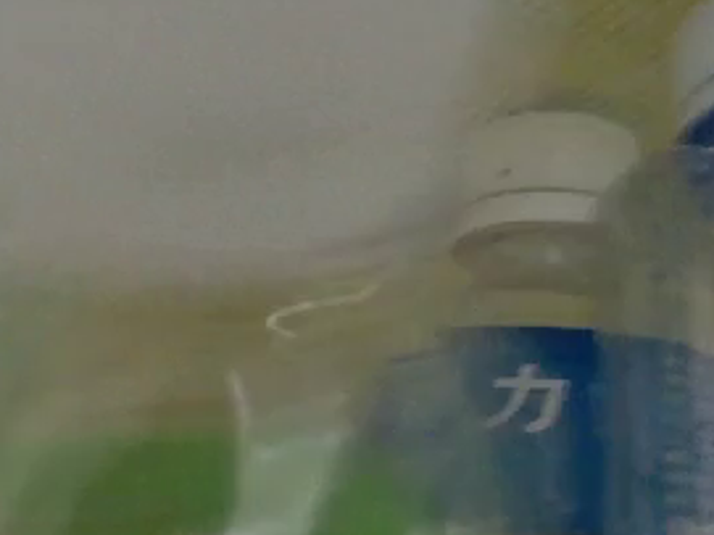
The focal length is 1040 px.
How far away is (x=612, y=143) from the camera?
7.38 inches

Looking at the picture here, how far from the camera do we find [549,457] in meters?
0.153

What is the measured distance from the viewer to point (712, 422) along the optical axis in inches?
5.86

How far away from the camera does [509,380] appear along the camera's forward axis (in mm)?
160

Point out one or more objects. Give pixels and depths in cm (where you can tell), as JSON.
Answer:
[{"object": "green-labelled bottle", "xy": [159, 528]}, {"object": "blue-labelled bottle", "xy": [538, 422], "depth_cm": 15.6}]

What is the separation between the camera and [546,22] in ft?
0.503

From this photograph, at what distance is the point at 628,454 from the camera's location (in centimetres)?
14.9

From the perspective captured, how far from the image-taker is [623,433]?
0.491 ft
